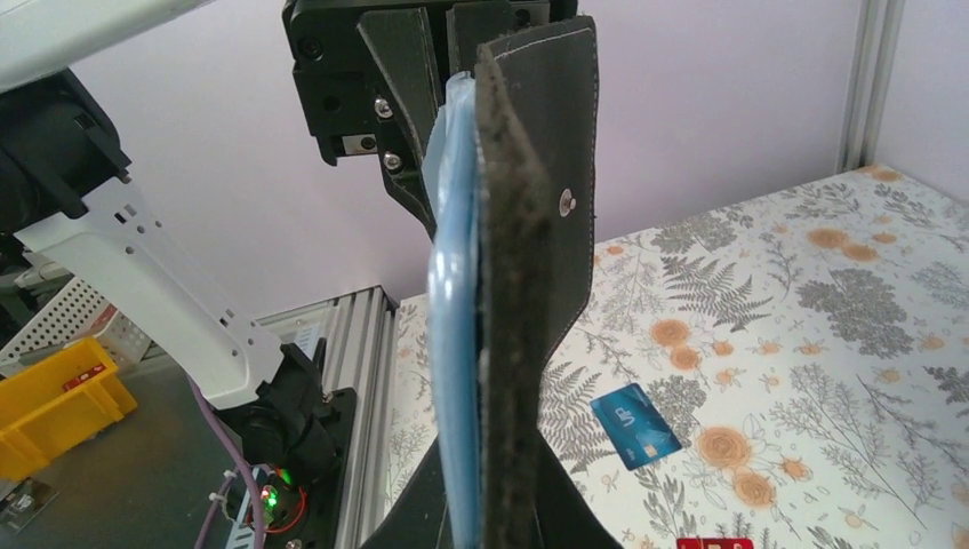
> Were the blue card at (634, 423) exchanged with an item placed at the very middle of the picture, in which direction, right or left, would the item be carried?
right
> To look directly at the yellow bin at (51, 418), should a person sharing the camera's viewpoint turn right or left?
left
